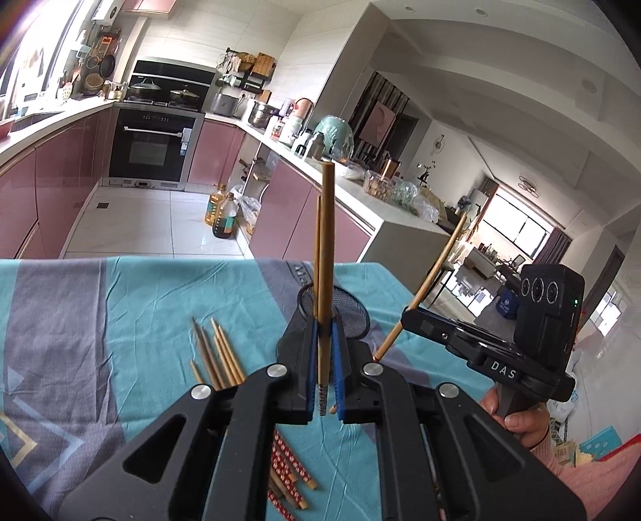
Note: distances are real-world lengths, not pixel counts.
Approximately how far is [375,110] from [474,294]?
10.687 ft

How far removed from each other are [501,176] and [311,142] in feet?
19.213

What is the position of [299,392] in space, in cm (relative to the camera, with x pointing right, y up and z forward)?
(-0.7, -4.1, 6.9)

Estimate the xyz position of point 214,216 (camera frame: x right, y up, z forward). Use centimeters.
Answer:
(-79.2, 31.2, 166.8)

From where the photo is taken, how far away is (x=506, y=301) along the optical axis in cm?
280.7

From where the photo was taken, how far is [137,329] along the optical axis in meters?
0.207

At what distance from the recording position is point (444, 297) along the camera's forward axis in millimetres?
2981

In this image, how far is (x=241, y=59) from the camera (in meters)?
1.759

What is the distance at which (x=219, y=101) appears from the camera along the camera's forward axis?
1731mm

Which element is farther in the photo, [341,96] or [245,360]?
[341,96]

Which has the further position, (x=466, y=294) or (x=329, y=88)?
(x=466, y=294)

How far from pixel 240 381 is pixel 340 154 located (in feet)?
5.210

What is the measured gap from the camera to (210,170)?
6.544 ft

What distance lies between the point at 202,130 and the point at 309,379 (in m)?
2.230

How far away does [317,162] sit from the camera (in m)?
1.180

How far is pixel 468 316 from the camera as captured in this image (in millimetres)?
2974

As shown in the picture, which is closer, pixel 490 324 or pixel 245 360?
pixel 245 360

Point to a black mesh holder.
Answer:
(353, 317)

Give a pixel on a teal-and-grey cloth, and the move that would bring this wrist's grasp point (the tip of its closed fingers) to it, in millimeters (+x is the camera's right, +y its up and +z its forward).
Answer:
[132, 305], offset (-225, -20, 95)
